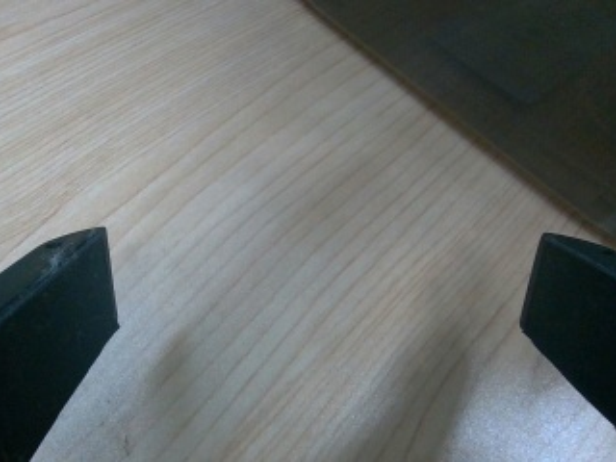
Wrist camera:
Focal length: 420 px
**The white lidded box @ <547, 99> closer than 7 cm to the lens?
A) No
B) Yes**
A) No

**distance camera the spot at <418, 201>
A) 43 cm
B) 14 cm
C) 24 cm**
B) 14 cm

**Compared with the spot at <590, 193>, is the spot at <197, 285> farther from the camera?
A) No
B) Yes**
A) No

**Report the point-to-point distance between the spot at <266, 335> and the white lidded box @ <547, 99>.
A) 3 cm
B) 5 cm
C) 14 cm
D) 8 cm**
C) 14 cm

